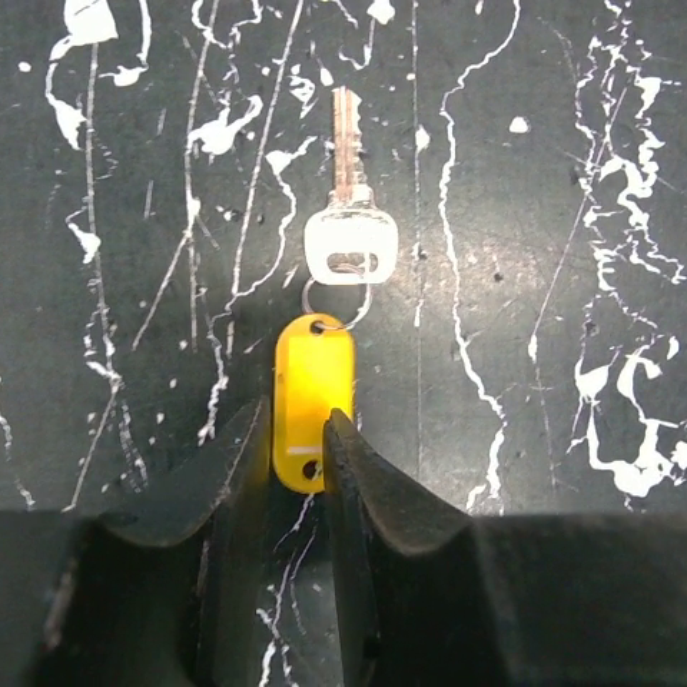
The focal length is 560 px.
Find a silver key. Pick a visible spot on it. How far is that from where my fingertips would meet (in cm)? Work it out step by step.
Where the fingertips would meet: pixel (294, 419), depth ≈ 14.9 cm
Silver key: pixel (351, 228), depth ≈ 15.5 cm
Ahead = object depth − fingertip depth = 15.5 − 14.9 = 0.6 cm
Right of the fingertips ≈ 1.6 cm
Down from the fingertips ≈ -5.2 cm
Distance = √(ahead² + right² + down²) = √(0.6² + 1.6² + (-5.2)²) = 5.5 cm
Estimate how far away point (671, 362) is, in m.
0.16
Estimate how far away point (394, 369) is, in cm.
15.7
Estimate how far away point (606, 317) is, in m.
0.16
